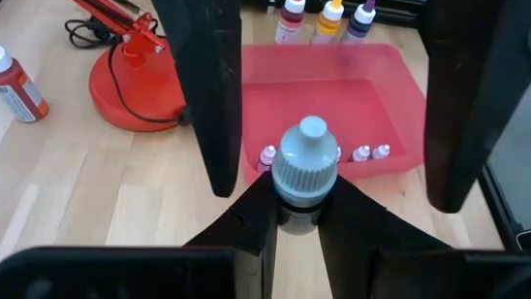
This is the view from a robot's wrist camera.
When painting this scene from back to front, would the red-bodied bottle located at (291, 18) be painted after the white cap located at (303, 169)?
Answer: no
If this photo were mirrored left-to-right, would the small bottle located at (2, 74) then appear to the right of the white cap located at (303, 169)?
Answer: yes
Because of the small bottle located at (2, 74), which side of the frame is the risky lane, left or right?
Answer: left
